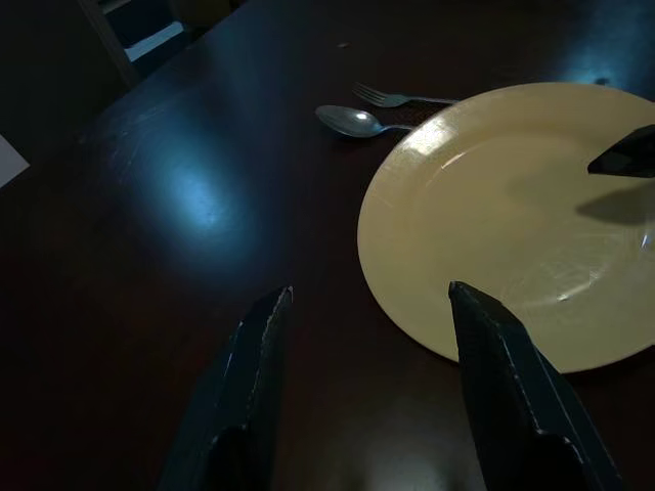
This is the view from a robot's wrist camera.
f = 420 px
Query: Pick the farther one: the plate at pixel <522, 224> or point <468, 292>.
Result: The plate at pixel <522, 224>.
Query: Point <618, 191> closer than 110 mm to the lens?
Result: Nope.
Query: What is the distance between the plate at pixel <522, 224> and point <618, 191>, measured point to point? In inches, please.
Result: About 2.3 in.
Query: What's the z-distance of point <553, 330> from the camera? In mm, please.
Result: About 208 mm.
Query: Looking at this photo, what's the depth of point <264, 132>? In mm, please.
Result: About 417 mm.
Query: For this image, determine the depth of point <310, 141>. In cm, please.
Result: About 38.8 cm.
